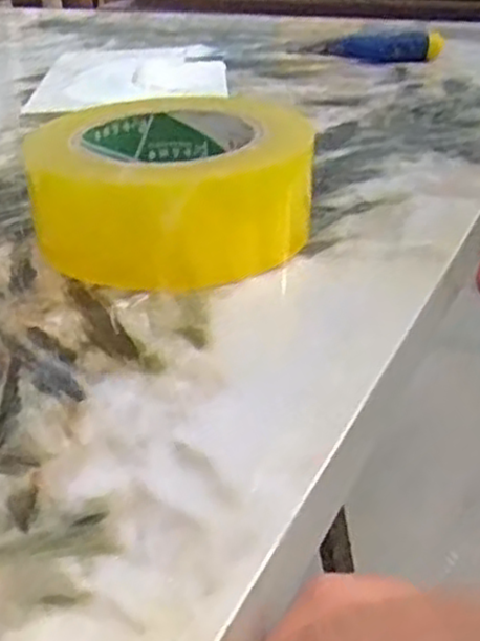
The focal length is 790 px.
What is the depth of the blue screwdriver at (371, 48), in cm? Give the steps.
Edges: (300, 48), (442, 48)
True span across the line of sight ≈ 10.6 cm
Apparent span = 442 - 300 = 142 px
Distance from the camera = focal length * true span / apparent span = 790 * 10.6 / 142 = 59.0 cm
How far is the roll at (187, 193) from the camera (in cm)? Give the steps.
Edges: (28, 193), (312, 193)
True span across the line of sight ≈ 12.0 cm
Apparent span = 312 - 28 = 284 px
Distance from the camera = focal length * true span / apparent span = 790 * 12.0 / 284 = 33.4 cm
